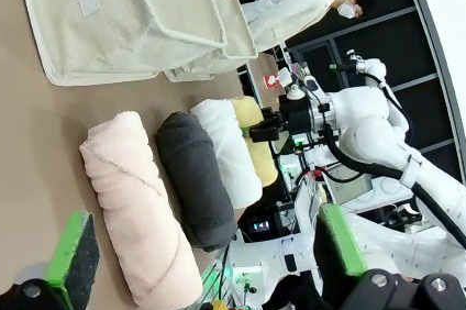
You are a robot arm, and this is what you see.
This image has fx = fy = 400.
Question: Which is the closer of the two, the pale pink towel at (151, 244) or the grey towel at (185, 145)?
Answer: the pale pink towel

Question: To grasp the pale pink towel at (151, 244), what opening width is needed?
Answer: 0.071 m

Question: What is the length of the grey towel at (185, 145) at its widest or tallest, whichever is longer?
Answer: 0.207 m

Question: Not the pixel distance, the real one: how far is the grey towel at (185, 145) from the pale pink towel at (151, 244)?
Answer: 0.194 m

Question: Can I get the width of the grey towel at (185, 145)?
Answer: 0.070 m

